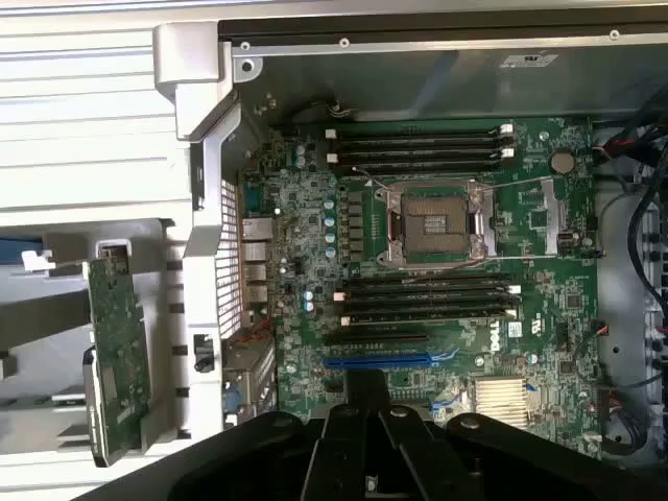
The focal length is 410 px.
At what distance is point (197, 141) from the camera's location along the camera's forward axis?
22.0cm

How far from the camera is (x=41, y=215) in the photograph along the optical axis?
37.9 cm

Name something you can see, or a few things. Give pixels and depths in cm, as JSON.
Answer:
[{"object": "gpu", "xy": [117, 344], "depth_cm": 31.7}]

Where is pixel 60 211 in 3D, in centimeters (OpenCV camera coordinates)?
(-25.4, -4.1, 37.9)

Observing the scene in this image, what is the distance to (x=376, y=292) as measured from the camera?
1.156ft

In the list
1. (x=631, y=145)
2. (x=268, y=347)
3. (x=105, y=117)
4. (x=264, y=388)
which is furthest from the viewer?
(x=105, y=117)

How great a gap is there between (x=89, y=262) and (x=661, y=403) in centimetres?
48.3

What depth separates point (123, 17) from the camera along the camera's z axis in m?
0.374

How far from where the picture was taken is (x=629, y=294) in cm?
36.4

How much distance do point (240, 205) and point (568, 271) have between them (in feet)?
0.939

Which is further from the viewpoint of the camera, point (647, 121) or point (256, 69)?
point (647, 121)

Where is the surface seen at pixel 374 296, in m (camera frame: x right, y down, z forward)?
(0.035, 0.036, 0.352)

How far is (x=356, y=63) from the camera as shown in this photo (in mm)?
230

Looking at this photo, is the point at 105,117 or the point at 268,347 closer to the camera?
the point at 268,347

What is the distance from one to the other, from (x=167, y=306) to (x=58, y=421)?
0.467ft

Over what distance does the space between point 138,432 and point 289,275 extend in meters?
0.180

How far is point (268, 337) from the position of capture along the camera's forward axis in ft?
1.099

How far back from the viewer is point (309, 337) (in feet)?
1.173
